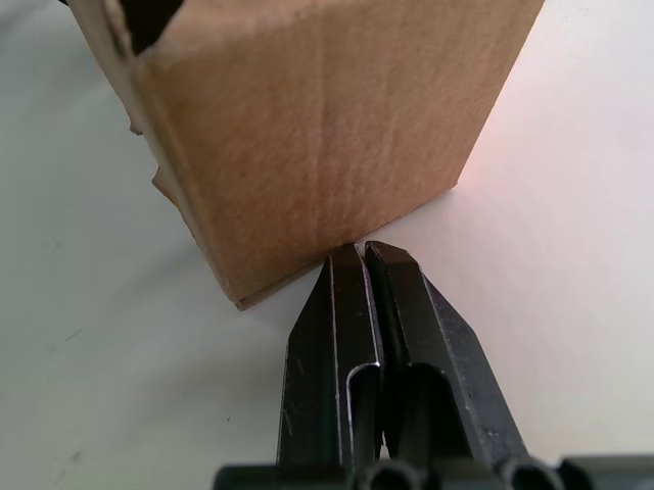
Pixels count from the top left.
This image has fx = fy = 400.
When the spot at pixel (367, 186) and the spot at pixel (445, 224) are compared by distance to the camera, the closer is the spot at pixel (367, 186).
The camera's distance to the spot at pixel (352, 193) comes out to seventy-seven millimetres.
The distance from the spot at pixel (367, 186) to the spot at pixel (535, 280) is fifty millimetres.
